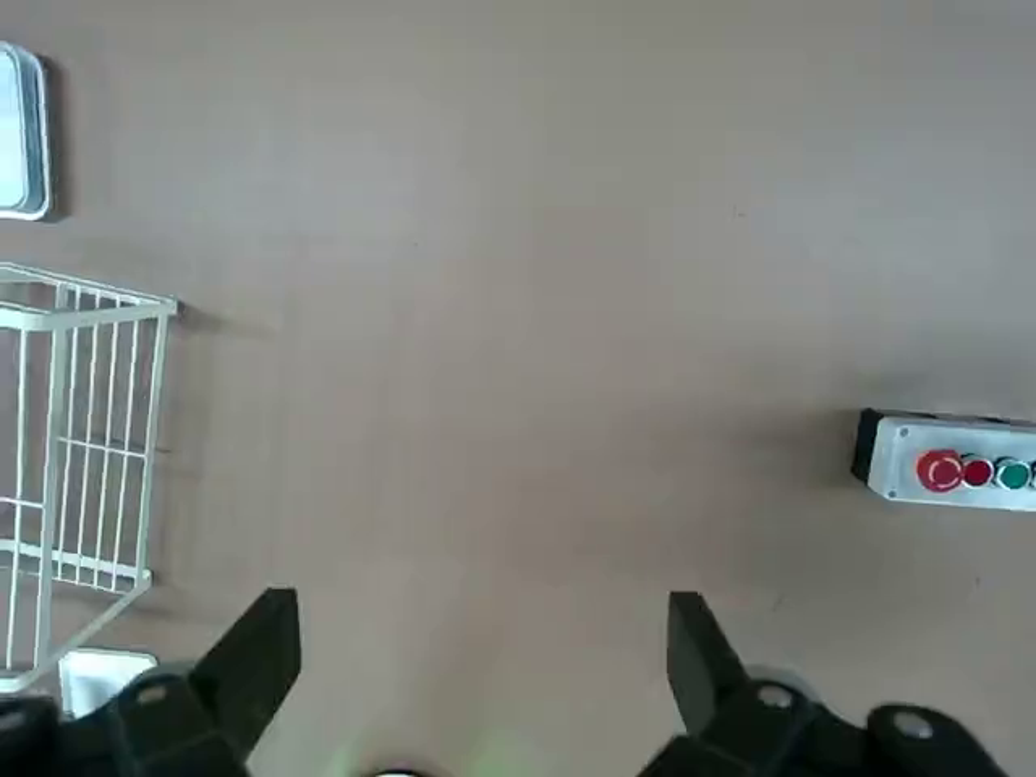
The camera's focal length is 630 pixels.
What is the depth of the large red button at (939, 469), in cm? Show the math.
Physical size ≈ 3.5 cm
Edges: (939, 450), (939, 491)
Apparent size = 491 − 450 = 41 px
Distance from the camera = focal length × physical size ÷ apparent size = 630 × 3.5 ÷ 41 = 53.8 cm
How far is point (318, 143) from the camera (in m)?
0.580
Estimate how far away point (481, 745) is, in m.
0.705
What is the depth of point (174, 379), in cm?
63.1
